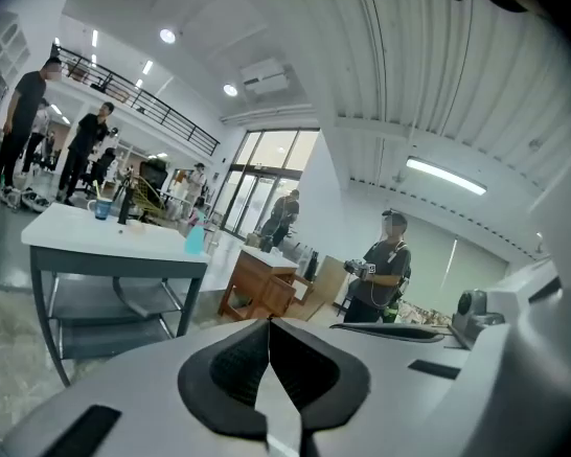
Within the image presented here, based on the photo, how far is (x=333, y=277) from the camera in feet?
11.272

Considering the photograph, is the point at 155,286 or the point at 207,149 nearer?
the point at 155,286

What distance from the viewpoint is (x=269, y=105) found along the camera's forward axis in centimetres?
473.6

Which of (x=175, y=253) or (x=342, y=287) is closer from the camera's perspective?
(x=175, y=253)

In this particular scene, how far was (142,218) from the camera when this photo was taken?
74.42 inches

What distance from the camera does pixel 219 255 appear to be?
2.523 m

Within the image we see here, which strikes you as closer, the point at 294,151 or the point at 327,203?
the point at 327,203

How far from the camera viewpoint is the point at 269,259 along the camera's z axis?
1.406 metres

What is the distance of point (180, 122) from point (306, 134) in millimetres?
4480

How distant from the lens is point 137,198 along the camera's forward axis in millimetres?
1420

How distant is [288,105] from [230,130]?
2855mm

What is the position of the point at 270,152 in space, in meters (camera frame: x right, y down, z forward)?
(-0.489, -2.685, 5.268)

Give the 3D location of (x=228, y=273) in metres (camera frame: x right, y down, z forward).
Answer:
(-0.748, 0.593, 1.941)

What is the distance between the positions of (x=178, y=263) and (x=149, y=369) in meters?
0.631

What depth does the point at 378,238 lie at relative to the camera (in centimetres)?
327.4

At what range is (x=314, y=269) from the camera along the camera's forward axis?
3.555m

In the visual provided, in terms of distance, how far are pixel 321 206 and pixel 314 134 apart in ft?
8.645

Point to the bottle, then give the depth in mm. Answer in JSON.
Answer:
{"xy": [193, 238], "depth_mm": 620}
